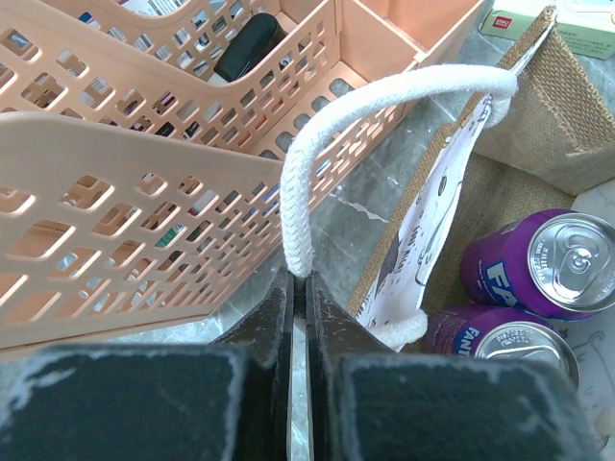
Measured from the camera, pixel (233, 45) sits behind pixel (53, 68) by 14.6 centimetres.
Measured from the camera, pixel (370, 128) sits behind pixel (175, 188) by 14.9 centimetres.
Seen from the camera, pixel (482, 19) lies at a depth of 34.6 centimetres.
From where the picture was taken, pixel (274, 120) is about 34.0 centimetres away.
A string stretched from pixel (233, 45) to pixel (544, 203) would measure 29.0 centimetres.
